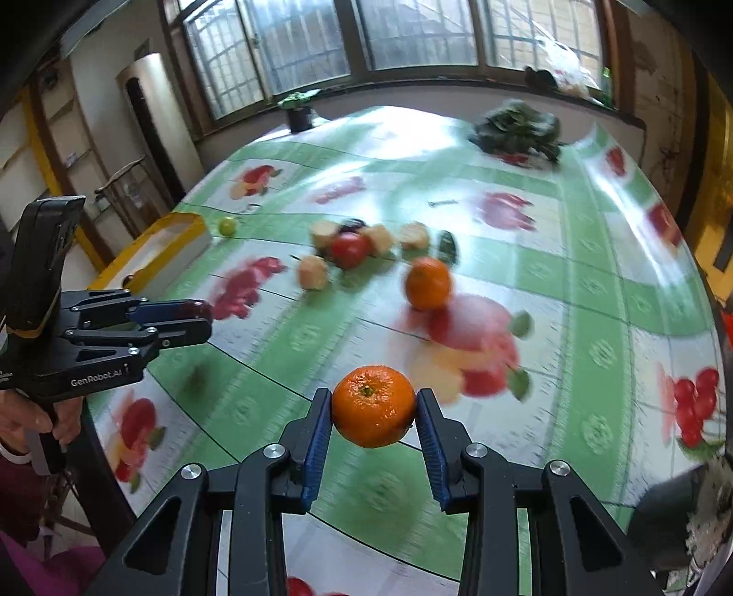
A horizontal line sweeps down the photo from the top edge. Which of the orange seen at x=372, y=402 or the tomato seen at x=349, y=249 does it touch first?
The tomato.
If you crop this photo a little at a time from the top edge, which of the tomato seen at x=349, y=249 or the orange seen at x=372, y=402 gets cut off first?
The tomato.
